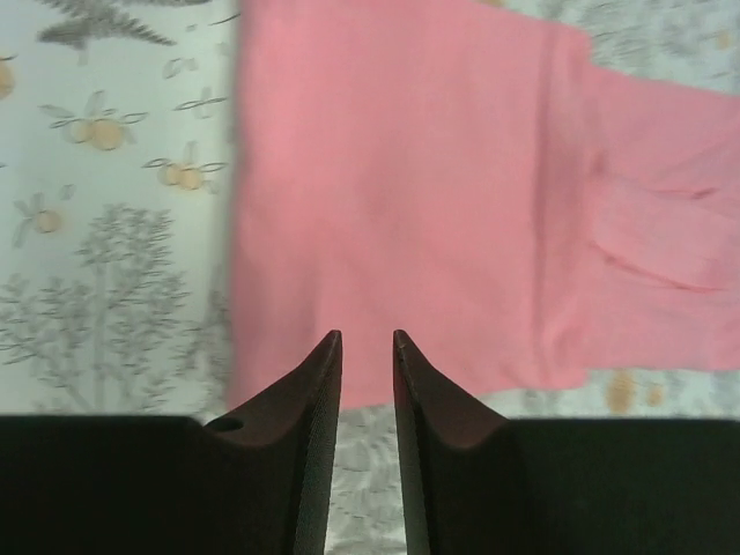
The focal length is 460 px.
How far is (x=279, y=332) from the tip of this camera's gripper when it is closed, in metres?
0.079

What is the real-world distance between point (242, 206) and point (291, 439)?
0.161 metres

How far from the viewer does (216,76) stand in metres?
0.204

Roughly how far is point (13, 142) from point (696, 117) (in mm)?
415

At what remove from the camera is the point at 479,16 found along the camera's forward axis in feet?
0.848

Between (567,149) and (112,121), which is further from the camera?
(567,149)

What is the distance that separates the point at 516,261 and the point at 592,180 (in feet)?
0.238

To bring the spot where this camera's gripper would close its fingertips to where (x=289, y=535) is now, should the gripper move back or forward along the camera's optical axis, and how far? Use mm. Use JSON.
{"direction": "back", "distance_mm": 80}

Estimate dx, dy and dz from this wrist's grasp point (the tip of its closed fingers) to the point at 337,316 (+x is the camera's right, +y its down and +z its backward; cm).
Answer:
(-1.5, -0.2, -7.6)

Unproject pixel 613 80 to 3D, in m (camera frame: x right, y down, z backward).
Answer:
(0.164, -0.136, -0.303)

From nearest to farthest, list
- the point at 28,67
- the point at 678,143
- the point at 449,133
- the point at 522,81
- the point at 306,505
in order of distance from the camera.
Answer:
1. the point at 306,505
2. the point at 28,67
3. the point at 449,133
4. the point at 522,81
5. the point at 678,143

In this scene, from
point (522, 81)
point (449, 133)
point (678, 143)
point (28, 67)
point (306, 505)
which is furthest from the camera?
point (678, 143)

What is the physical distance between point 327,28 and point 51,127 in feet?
0.418

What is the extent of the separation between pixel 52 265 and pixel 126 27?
10.4 centimetres

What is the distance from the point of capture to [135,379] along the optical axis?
19.5 centimetres

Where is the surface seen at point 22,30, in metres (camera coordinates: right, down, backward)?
(-0.135, -0.098, -0.175)

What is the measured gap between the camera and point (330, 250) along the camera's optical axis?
0.723 feet

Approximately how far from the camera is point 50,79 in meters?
0.179

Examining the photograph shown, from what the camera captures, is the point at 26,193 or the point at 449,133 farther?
the point at 449,133

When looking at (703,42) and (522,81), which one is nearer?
(522,81)

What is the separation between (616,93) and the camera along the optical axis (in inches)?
11.95

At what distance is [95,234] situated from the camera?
0.187 m

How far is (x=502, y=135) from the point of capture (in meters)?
0.267

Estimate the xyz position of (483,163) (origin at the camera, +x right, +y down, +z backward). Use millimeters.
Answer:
(65, -68, -260)

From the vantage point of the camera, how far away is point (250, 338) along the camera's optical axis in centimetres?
21.3

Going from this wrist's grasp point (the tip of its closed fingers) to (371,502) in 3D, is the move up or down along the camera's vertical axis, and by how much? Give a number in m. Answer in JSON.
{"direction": "down", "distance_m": 0.099}

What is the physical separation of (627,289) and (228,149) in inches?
10.42
